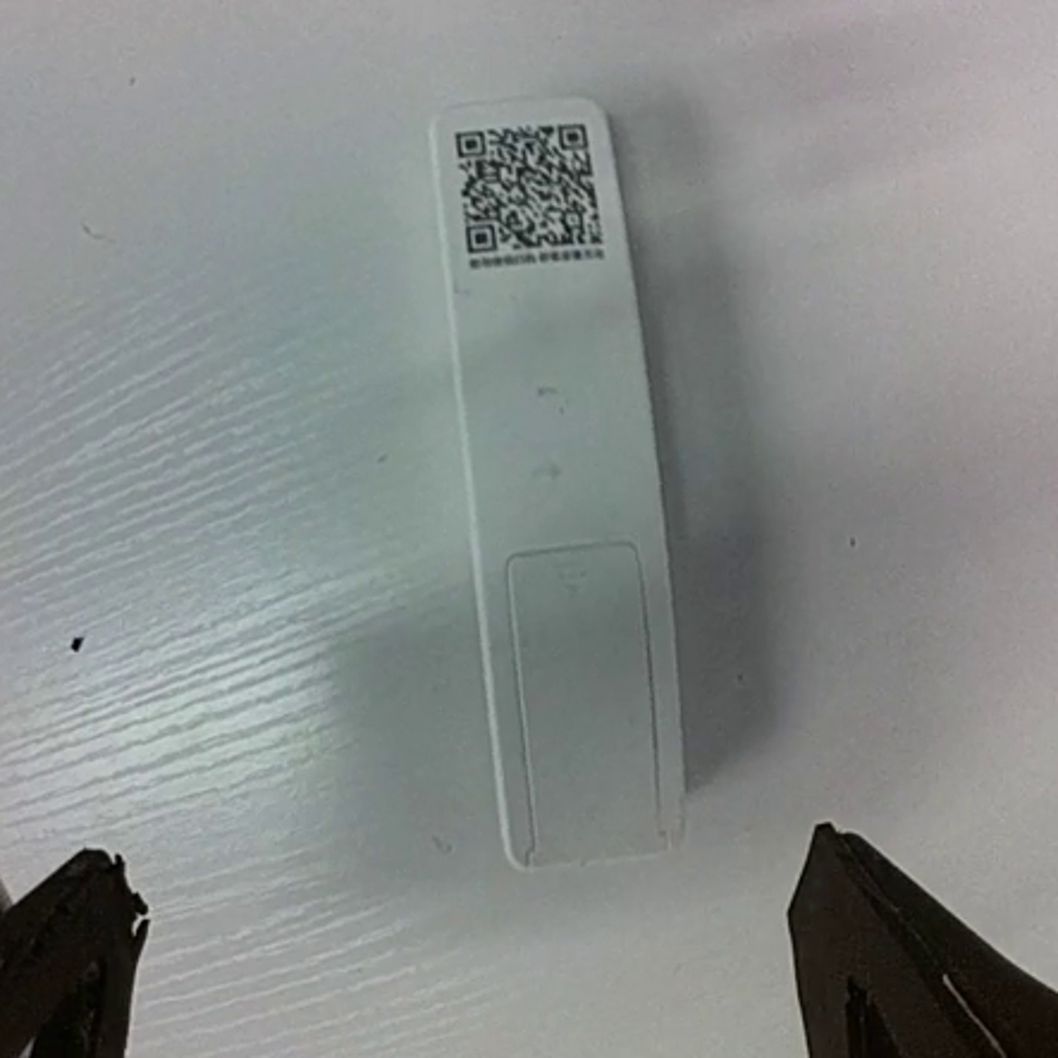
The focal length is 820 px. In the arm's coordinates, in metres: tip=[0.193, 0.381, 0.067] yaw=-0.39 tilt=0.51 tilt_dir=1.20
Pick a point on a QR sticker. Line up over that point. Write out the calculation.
QR sticker: at (531, 197)
Spot straight below the gripper: (467, 755)
Offset right in the picture ~ 0.014 m
Offset up in the picture ~ 0.108 m
Picture right, in the arm's axes = (cos(yaw), sin(yaw)) = (cos(-0.39), sin(-0.39)) = (0.925, -0.380)
Picture up, in the arm's axes = (-sin(yaw), cos(yaw)) = (0.380, 0.925)
Move = offset right * picture right + offset up * picture up = 0.014 * (0.925, -0.380) + 0.108 * (0.380, 0.925) = (0.054, 0.095) m
New position = tip + move = (0.193, 0.381) + (0.054, 0.095) = (0.247, 0.476) m
Length of the move = sqrt(0.054**2 + 0.095**2) = 0.109 m
Already lined up (within 0.02 m)? 0.109 >= 0.02, so no
